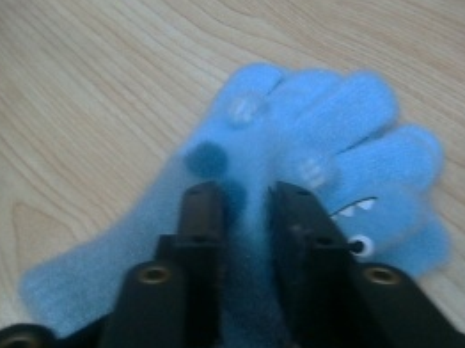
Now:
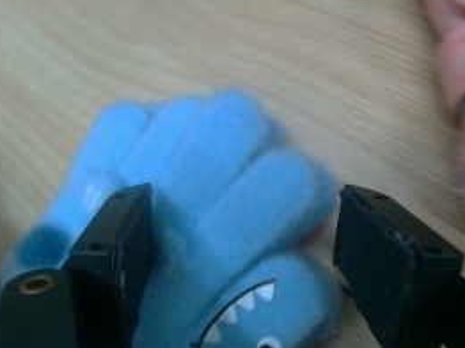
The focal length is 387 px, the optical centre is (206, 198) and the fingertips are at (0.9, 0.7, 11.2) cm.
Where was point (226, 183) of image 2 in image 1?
[362, 138]
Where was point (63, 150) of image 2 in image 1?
[181, 97]
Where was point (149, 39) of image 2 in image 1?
[260, 13]
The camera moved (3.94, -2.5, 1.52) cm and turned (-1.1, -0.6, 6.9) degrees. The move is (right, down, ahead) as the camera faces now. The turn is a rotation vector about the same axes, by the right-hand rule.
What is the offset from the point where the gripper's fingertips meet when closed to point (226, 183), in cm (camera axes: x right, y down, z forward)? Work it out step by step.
Same point in image 1: (362, 138)
Lens distortion: small
Corrected for the turn = (362, 138) rotated by (1.1, 0.6, -6.9) degrees = (358, 111)
Shift in x = 358 - 226 = 132 px
Pixels from centre = 358 - 206 = 152 px
Depth = (focal length * move right - pixels from centre * move ahead) / shift = (387 * 3.94 - 152 * 1.52) / 132 = (1524.78 - 231.04) / 132 = 1293.74 / 132 = 9.8 cm
Right of the camera = (x - centre x) * depth / focal length = (226 - 206) * 9.8 / 387 = 0.5 cm
Down from the camera = (y - centre y) * depth / focal length = (183 - 198) * 9.8 / 387 = -0.4 cm
From the fingertips = (right, down, depth) - fingertips = (0.5, -0.4, 9.8) - (0.9, 0.7, 11.2) = (-0.4, -1.1, -1.4) cm
Is that point where the fingertips would close? maybe
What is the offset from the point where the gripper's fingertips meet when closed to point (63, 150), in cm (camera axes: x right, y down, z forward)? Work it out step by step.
Same point in image 1: (181, 97)
Lens distortion: small
Corrected for the turn = (181, 97) rotated by (1.1, 0.6, -6.9) degrees = (172, 93)
Shift in x = 172 - 63 = 109 px
Pixels from centre = 172 - 206 = -34 px
Depth = (focal length * move right - pixels from centre * move ahead) / shift = (387 * 3.94 - (-34) * 1.52) / 109 = (1524.78 - (-51.68)) / 109 = 1576.46 / 109 = 14.5 cm
Right of the camera = (x - centre x) * depth / focal length = (63 - 206) * 14.5 / 387 = -5.4 cm
Down from the camera = (y - centre y) * depth / focal length = (150 - 198) * 14.5 / 387 = -1.8 cm
From the fingertips = (right, down, depth) - fingertips = (-5.4, -1.8, 14.5) - (0.9, 0.7, 11.2) = (-6.3, -2.5, 3.3) cm
Is that point where the fingertips would close? no
